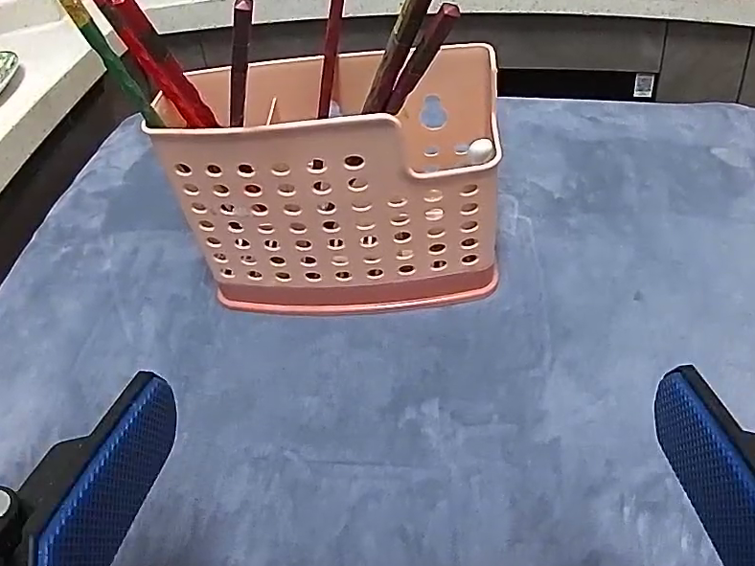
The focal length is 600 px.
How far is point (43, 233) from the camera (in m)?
0.448
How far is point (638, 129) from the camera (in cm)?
49.0
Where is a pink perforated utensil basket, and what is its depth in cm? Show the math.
Position in the image: (351, 211)
Endpoints: (176, 197), (496, 172)
Size in the image = sqrt((496 - 176)^2 + (197 - 172)^2) = 321 px
Physical size ≈ 17.7 cm
Depth = focal length * physical size / size in the image = 600 * 17.7 / 321 = 33.1 cm
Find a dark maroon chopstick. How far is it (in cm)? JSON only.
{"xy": [446, 16], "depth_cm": 22.3}
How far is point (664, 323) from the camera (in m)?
0.344
